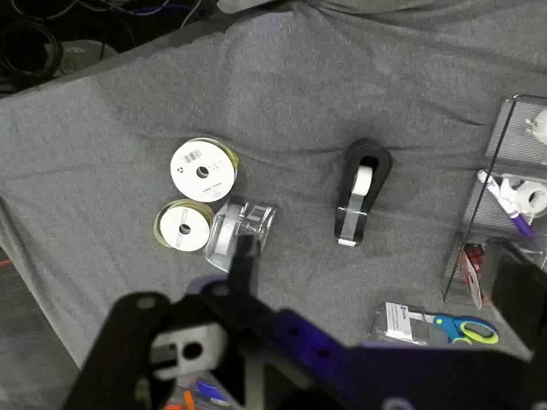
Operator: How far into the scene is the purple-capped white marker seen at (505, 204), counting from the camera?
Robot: Approximately 63.6 centimeters
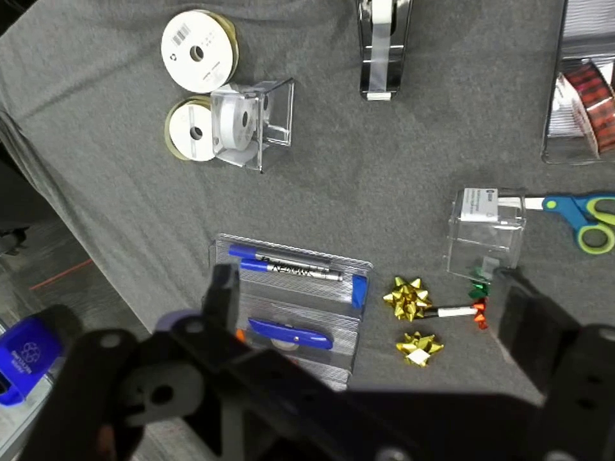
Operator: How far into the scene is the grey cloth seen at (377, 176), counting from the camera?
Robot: Approximately 65.6 centimeters
